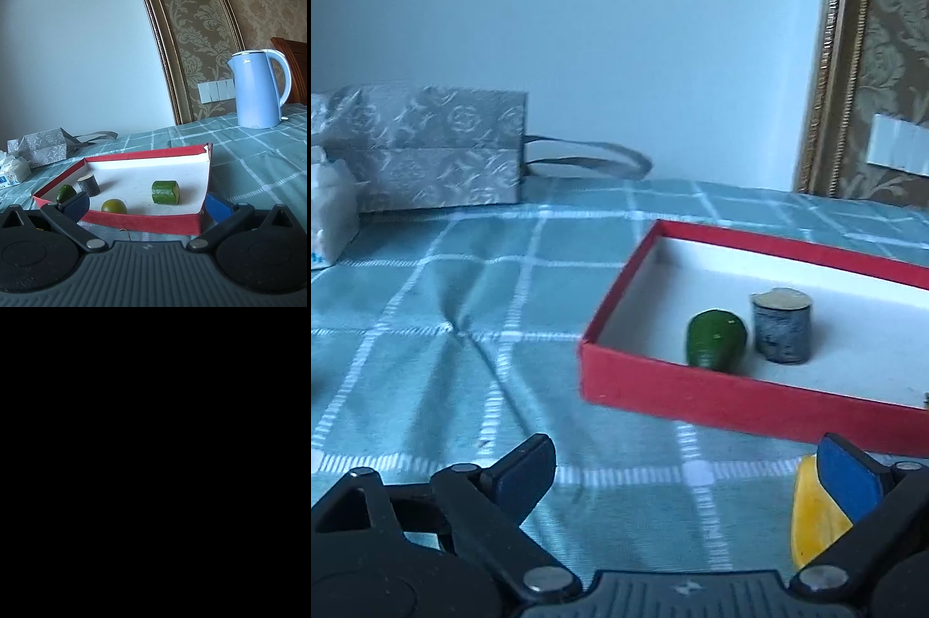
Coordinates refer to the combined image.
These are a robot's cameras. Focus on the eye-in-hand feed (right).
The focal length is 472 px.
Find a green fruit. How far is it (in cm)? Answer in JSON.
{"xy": [714, 340], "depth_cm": 23.3}
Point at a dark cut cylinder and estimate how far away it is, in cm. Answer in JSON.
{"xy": [780, 326], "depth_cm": 25.7}
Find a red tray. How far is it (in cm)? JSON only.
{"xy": [818, 406], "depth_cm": 20.0}
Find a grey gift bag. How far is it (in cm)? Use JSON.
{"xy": [428, 148], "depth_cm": 39.7}
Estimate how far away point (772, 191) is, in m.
0.65
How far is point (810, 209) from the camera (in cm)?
59.1
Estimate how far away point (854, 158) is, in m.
0.73
